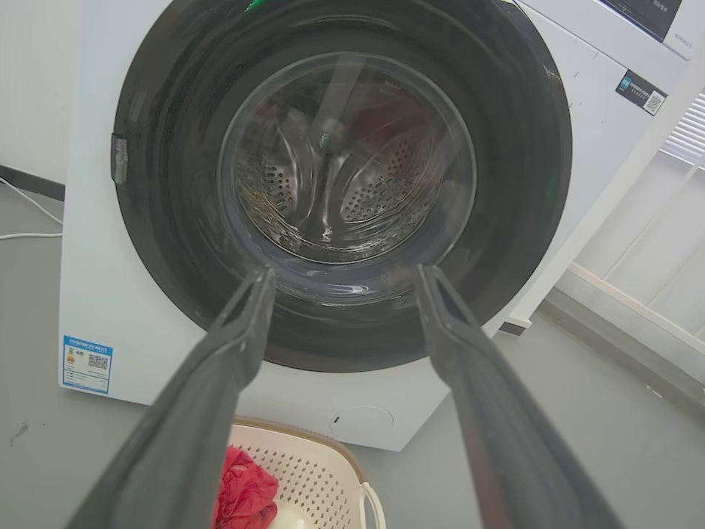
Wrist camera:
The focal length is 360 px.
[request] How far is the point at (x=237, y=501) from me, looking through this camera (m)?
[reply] Its depth is about 0.48 m.
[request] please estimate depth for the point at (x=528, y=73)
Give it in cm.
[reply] The depth is 34 cm.
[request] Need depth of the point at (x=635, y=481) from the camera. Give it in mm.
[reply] The depth is 962 mm.
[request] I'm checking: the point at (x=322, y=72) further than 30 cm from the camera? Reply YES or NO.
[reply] YES.
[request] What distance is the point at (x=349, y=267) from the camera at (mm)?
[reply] That's 533 mm.
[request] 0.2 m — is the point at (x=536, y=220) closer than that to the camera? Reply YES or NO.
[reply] NO.
